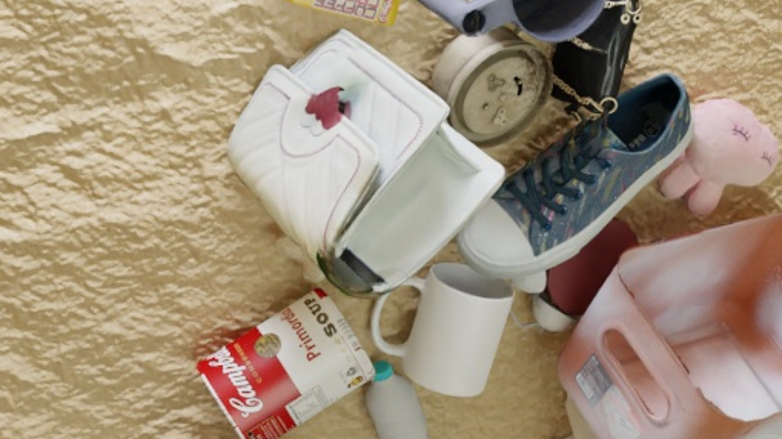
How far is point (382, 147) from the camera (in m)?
0.951
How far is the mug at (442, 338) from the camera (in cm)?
118.5
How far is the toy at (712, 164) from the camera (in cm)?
124.4
